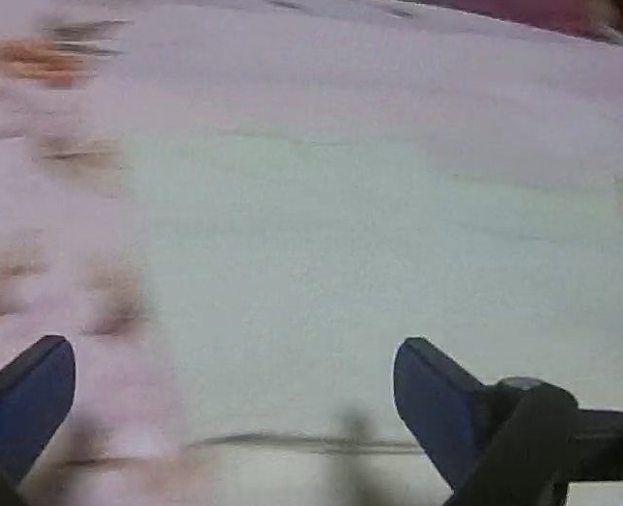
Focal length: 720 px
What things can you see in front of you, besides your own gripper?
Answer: Pale fabric with a patterned edge, and something dark red behind
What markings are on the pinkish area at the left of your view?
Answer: Blurry brown and orange patches
I'd like the distance from the camera to the surface at column 287, row 35. I need it in cm. No need to be exact. Digits only.
Answer: 40
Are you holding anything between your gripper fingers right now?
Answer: No, the gripper fingers are open with nothing held between them.
is the point located at column 451, row 259 closer than 12 centimetres to the camera
(Y/N)
Answer: N
